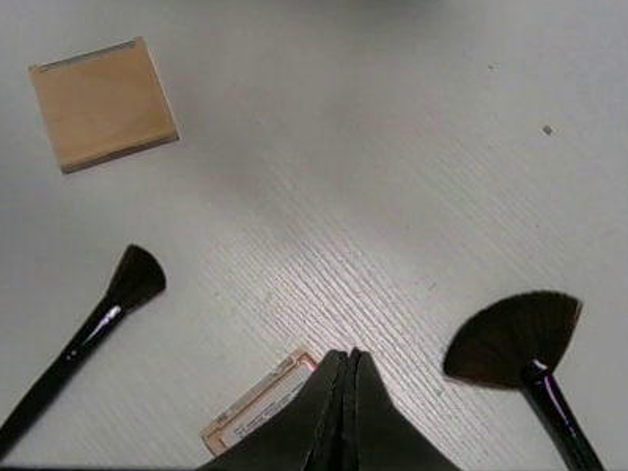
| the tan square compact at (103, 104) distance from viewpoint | 15 inches |
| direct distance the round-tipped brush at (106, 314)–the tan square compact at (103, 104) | 5 inches |
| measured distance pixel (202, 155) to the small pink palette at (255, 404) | 6 inches |
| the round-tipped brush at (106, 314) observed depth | 13 inches |
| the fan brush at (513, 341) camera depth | 13 inches |
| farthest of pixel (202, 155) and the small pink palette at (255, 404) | Pixel (202, 155) |
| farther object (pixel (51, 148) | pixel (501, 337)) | Pixel (51, 148) |
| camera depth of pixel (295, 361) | 13 inches |
